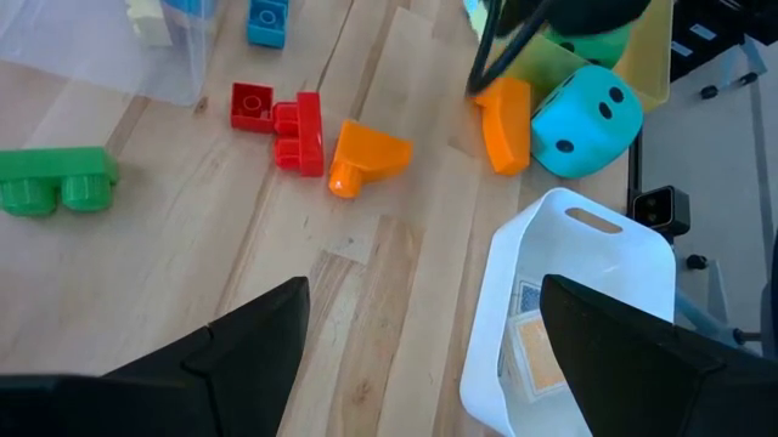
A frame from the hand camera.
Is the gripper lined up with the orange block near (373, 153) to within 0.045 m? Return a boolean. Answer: True
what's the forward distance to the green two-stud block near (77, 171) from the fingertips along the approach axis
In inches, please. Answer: 6.2 in along the approach axis.
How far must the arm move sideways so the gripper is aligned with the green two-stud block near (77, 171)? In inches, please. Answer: 8.6 in to the left to line up with the green two-stud block near (77, 171).
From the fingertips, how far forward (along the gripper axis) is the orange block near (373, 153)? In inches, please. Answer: 9.1 in more.
